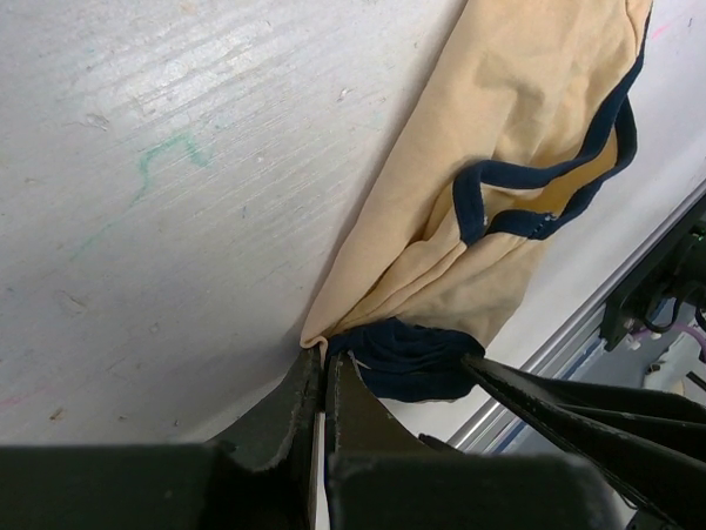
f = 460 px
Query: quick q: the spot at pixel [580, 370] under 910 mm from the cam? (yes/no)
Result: yes
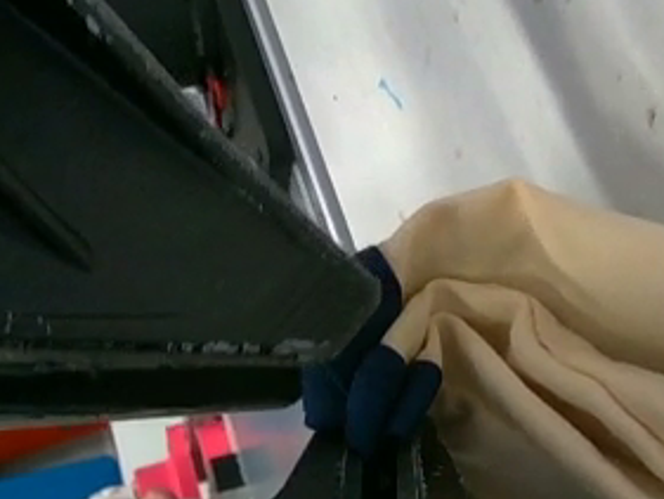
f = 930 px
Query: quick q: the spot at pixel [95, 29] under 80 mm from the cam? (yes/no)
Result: no
